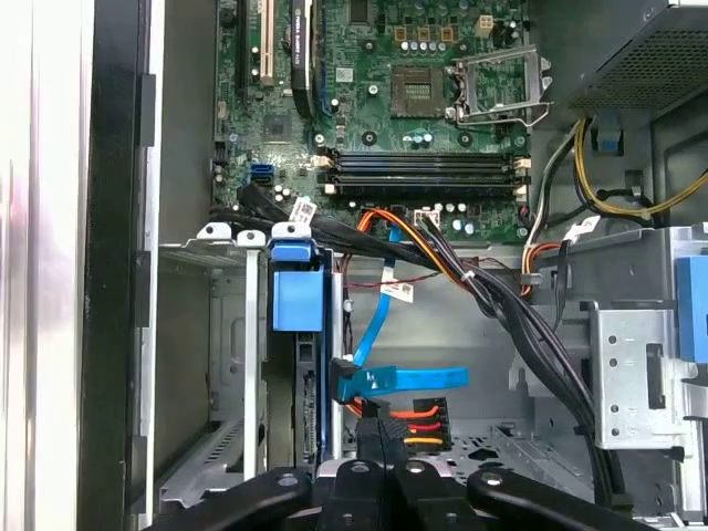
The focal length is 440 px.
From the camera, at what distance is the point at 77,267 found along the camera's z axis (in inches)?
14.18

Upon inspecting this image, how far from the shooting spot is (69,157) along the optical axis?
1.195 ft

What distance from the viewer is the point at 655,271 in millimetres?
209

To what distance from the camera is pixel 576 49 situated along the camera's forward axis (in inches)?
11.53

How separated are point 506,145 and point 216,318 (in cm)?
27.2

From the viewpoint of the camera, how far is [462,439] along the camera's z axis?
33.6 cm

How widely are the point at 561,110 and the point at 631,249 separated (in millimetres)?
150

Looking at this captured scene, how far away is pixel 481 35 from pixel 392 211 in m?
0.170

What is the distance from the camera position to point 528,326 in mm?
252

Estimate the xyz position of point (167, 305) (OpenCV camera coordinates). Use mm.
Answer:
(-109, 21, 259)

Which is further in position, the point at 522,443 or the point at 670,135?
the point at 670,135

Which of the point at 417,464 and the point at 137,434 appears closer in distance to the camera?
the point at 417,464

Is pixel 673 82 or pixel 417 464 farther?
pixel 673 82

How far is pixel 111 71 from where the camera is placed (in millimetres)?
185

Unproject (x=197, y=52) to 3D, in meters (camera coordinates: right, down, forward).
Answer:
(-0.104, -0.148, 0.295)

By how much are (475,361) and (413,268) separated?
106 millimetres

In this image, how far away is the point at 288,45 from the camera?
0.346 m

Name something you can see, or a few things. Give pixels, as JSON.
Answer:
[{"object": "flat blue disk wire", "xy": [391, 379]}]
